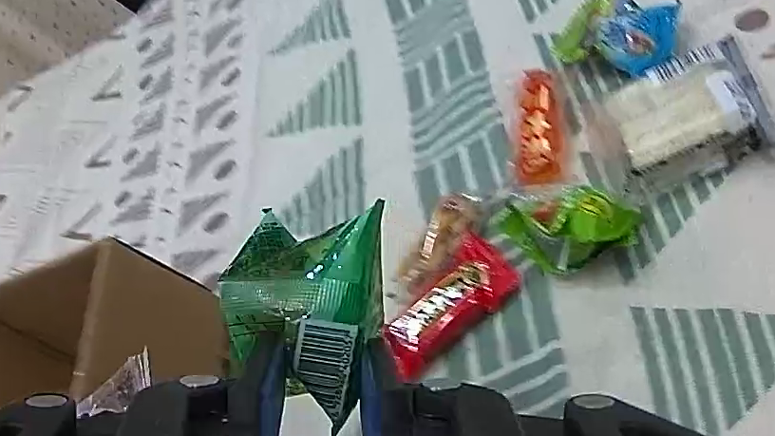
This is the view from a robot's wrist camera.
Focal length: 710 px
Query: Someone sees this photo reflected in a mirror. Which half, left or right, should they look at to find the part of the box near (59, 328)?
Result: right
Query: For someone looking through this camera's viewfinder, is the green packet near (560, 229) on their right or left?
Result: right
